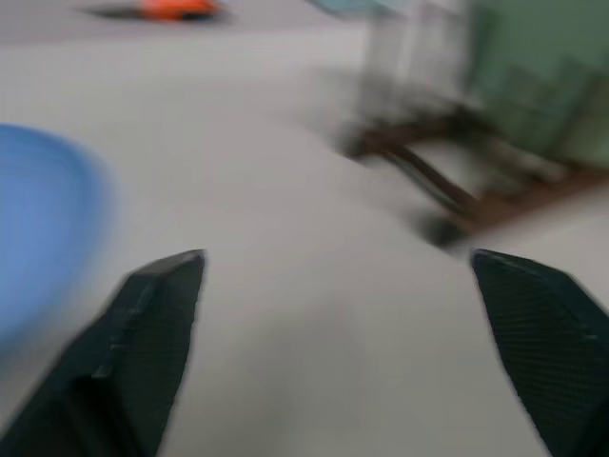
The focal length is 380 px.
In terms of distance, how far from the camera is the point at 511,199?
22.7 centimetres

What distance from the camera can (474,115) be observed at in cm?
29.5

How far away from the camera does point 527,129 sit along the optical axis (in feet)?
0.828

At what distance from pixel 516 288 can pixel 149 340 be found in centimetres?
7.6

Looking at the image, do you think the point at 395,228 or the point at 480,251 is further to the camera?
the point at 395,228

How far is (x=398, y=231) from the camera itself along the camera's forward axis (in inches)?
8.75

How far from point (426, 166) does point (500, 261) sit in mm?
178

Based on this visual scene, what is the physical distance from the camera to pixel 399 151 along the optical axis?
0.270 meters

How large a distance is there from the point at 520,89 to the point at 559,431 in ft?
0.792

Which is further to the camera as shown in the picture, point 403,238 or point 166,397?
point 403,238

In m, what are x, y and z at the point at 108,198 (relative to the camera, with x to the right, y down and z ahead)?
(-0.112, -0.018, 0.214)

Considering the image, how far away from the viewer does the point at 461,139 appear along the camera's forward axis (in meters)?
0.310

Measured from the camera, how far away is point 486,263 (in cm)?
9.3

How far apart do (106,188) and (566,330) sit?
0.747ft

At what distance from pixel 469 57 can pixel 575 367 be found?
0.868ft

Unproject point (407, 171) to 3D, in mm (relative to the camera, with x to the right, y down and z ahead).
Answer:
(75, -42, 271)

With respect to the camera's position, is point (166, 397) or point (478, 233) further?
point (478, 233)

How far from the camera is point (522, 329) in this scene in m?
0.080

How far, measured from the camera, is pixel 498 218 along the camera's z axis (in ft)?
0.710

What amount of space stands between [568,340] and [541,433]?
0.021m

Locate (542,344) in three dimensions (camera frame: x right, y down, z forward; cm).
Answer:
(4.7, 2.3, 7.3)
